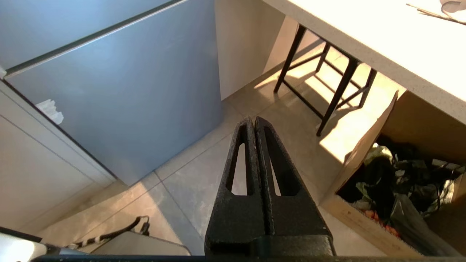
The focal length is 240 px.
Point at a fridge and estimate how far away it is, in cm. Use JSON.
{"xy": [114, 57], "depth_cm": 66.9}
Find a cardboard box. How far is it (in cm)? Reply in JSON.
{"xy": [416, 124], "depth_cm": 101.9}
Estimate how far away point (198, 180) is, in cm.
119.9
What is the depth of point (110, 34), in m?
0.619
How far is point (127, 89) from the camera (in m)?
0.773
